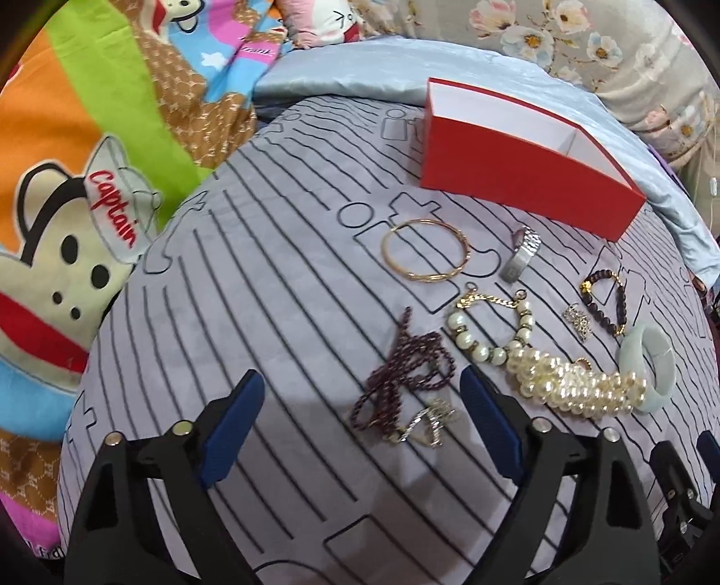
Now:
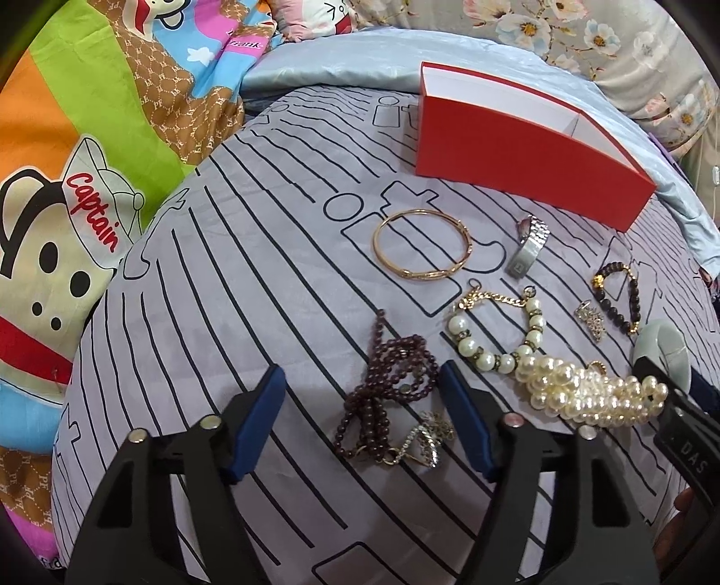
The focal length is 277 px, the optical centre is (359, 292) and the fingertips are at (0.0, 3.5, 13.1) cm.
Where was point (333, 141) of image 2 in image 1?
[345, 152]
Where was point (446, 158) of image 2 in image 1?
[449, 172]
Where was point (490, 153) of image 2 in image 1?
[489, 169]
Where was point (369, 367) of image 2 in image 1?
[385, 358]
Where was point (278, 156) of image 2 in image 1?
[294, 165]
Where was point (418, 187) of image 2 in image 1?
[422, 199]
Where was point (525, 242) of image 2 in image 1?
[518, 250]
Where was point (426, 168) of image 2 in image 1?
[430, 181]
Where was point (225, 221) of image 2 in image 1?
[245, 224]
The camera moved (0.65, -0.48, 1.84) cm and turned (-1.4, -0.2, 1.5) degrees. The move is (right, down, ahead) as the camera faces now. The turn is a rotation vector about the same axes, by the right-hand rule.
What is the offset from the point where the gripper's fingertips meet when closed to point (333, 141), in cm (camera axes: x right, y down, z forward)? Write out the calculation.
In image 1: (345, 152)
Lens distortion: too large to triangulate
Estimated depth ~ 22.1 cm
Right of the camera ~ -2.3 cm
Down from the camera ~ -13.6 cm
Offset = (right, down, depth) - fingertips = (-2.3, -13.6, 22.1) - (0.0, 3.5, 13.1) = (-2.3, -17.1, 9.0) cm
Would closing now pinch that exact spot? no
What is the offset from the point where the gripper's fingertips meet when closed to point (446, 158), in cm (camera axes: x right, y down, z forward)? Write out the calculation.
In image 1: (449, 172)
Lens distortion: too large to triangulate
Estimated depth ~ 17.7 cm
Right of the camera ~ 6.3 cm
Down from the camera ~ -9.8 cm
Offset = (right, down, depth) - fingertips = (6.3, -9.8, 17.7) - (0.0, 3.5, 13.1) = (6.3, -13.3, 4.6) cm
Would closing now pinch that exact spot? no
